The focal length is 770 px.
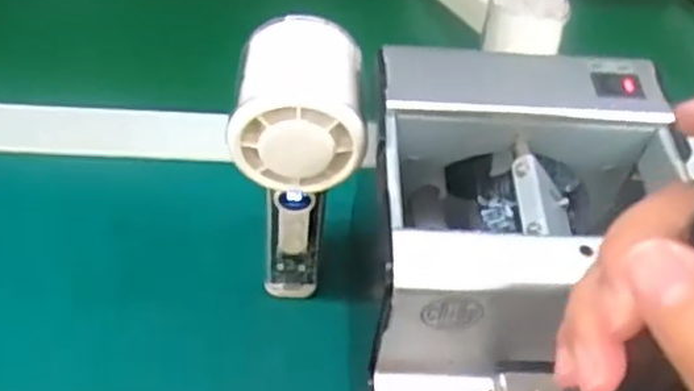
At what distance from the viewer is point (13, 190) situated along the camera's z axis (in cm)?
45.3

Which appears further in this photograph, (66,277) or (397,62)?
(66,277)

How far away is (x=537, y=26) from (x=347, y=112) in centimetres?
27.0

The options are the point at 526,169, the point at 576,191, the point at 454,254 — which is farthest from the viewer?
the point at 576,191

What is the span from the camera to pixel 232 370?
39.9 centimetres

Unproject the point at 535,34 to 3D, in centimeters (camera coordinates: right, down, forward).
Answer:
(13.1, -11.2, 53.1)

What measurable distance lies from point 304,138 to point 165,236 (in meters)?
0.162

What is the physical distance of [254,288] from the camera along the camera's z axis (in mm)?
427

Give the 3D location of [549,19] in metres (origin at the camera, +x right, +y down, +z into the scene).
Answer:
(0.140, -0.122, 0.528)

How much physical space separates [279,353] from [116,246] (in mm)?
113

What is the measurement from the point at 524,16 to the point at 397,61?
0.242 metres

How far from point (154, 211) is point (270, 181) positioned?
141 mm

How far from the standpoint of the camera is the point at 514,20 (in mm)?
533

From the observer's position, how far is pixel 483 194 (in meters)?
0.363

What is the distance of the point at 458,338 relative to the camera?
1.001 feet

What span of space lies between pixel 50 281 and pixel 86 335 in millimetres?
39

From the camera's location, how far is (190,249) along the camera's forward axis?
0.437m

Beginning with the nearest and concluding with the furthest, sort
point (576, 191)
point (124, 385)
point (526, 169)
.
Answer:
1. point (526, 169)
2. point (576, 191)
3. point (124, 385)

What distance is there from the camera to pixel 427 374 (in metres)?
0.305

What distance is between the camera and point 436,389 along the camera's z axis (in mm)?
304

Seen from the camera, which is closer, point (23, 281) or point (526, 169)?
point (526, 169)

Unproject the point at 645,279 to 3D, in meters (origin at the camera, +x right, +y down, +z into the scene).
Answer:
(0.068, 0.019, 0.174)
